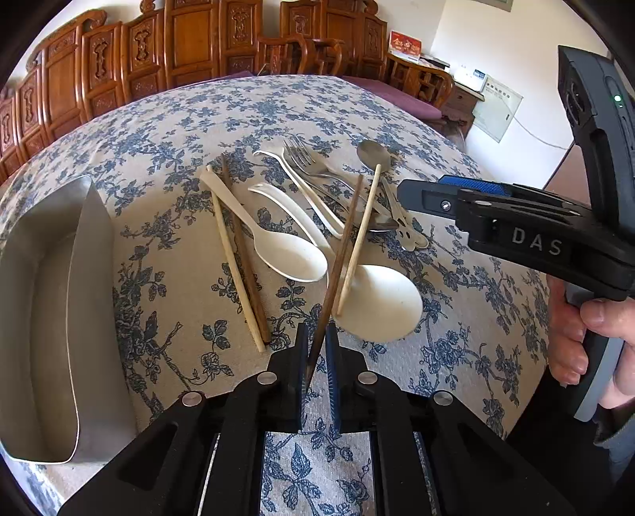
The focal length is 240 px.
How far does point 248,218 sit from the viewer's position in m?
0.181

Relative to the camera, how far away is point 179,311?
13.5 cm

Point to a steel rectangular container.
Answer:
[91, 278]

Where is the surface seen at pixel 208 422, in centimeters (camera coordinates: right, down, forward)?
(-3.4, 4.8, 6.1)

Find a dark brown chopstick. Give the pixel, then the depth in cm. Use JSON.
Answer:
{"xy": [341, 246], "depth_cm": 16.9}

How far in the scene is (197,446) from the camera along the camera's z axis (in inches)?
1.94

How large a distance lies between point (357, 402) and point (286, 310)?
0.086 m

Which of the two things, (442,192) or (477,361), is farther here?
(477,361)

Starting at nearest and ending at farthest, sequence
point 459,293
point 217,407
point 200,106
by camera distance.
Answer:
point 217,407
point 459,293
point 200,106

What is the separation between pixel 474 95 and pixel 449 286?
1.708 m

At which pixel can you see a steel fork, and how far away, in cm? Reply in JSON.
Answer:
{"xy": [309, 162], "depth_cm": 24.2}

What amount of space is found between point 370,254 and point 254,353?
0.111 meters

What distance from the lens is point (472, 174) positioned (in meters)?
0.319

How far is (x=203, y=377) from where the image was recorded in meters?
0.117

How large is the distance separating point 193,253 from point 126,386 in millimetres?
105

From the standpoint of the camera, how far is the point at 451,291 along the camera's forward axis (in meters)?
0.176

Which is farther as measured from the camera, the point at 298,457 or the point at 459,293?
the point at 459,293

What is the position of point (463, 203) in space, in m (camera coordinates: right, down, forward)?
(0.065, -0.030, 0.092)

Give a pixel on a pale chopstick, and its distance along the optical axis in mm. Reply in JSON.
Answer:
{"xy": [363, 226], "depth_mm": 180}

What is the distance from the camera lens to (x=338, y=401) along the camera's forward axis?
7.2 cm

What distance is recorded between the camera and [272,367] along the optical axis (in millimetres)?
87
